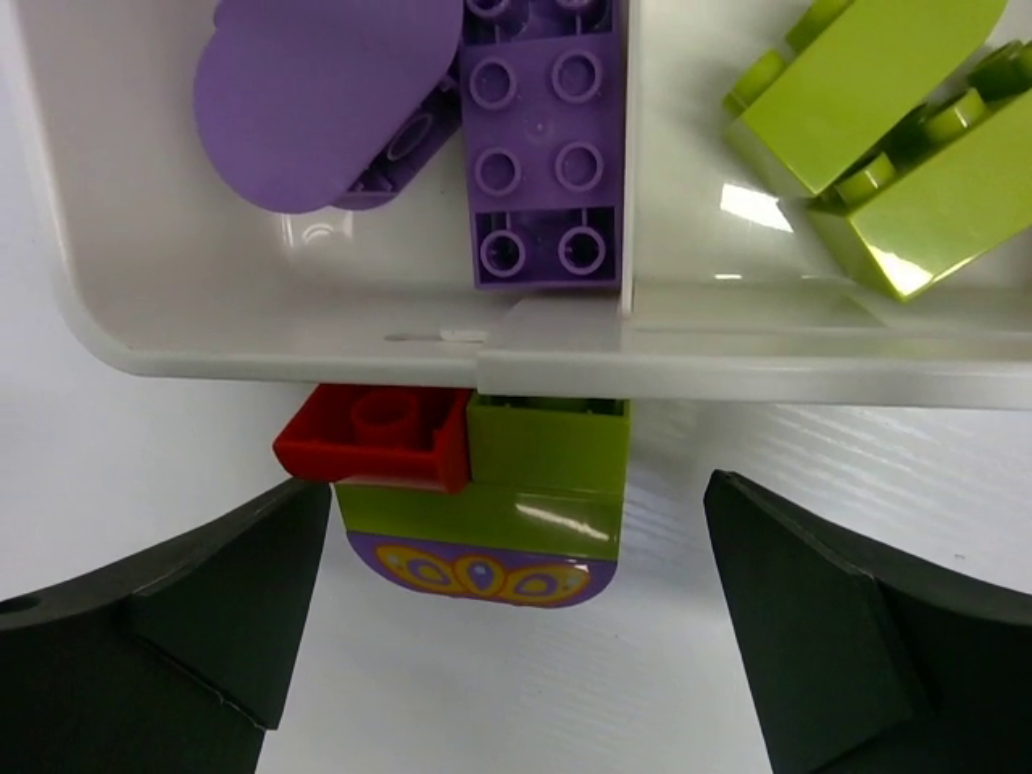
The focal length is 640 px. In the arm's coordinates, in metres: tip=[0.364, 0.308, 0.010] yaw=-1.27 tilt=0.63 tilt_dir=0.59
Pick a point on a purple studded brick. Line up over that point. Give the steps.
Purple studded brick: pixel (328, 97)
Going straight down, the gripper lands at: (515, 487)
Error right in the picture ≈ -0.034 m
Error up in the picture ≈ 0.083 m
Picture right, in the arm's axes = (cos(yaw), sin(yaw)) = (cos(-1.27), sin(-1.27)) = (0.296, -0.955)
Picture up, in the arm's axes = (-sin(yaw), cos(yaw)) = (0.955, 0.296)
Move = error right × picture right + error up × picture up = -0.034 × (0.296, -0.955) + 0.083 × (0.955, 0.296) = (0.069, 0.057) m
Target = tip + move = (0.364, 0.308) + (0.069, 0.057) = (0.433, 0.365) m
Distance to move = √(0.069² + 0.057²) = 0.089 m
Lined up before the move (within 0.02 m)? 0.089 ≥ 0.02, so no
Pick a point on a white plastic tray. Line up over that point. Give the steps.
White plastic tray: pixel (184, 282)
Going straight down, the gripper lands at: (515, 487)
Error right in the picture ≈ -0.068 m
Error up in the picture ≈ 0.047 m
Picture right, in the arm's axes = (cos(yaw), sin(yaw)) = (cos(-1.27), sin(-1.27)) = (0.296, -0.955)
Picture up, in the arm's axes = (-sin(yaw), cos(yaw)) = (0.955, 0.296)
Move = error right × picture right + error up × picture up = -0.068 × (0.296, -0.955) + 0.047 × (0.955, 0.296) = (0.025, 0.079) m
Target = tip + move = (0.364, 0.308) + (0.025, 0.079) = (0.389, 0.387) m
Distance to move = √(0.025² + 0.079²) = 0.083 m
Lined up before the move (within 0.02 m)? 0.083 ≥ 0.02, so no
